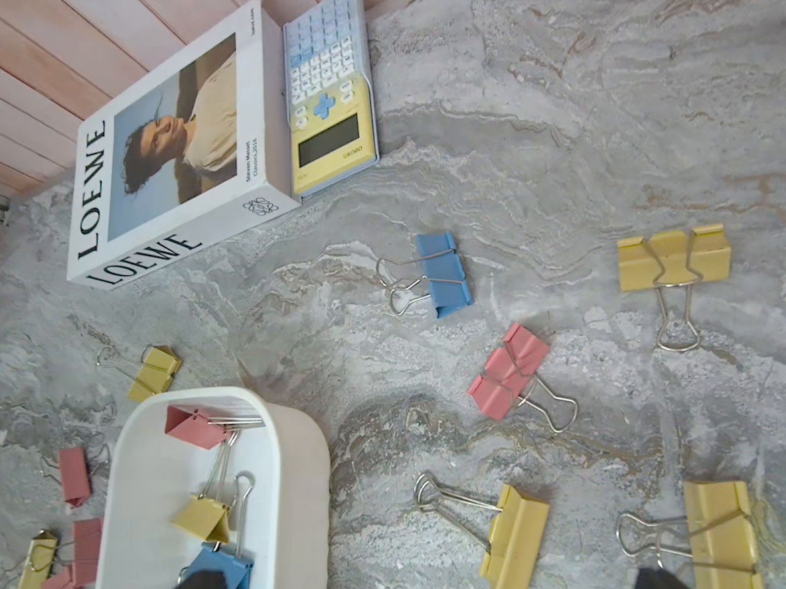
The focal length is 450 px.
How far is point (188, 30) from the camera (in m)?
0.439
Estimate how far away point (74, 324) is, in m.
0.507
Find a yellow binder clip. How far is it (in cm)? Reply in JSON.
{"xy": [665, 260], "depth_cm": 22.8}
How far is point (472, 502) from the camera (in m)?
0.265
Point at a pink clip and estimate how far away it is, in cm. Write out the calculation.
Position in the image: (187, 426)
Endpoints: (166, 416), (223, 437)
Apparent span = sqrt((223 - 166)^2 + (437 - 416)^2) = 61 px
Real span: about 4.3 cm
Depth = focal length * real span / apparent span = 450 * 4.3 / 61 = 31.7 cm
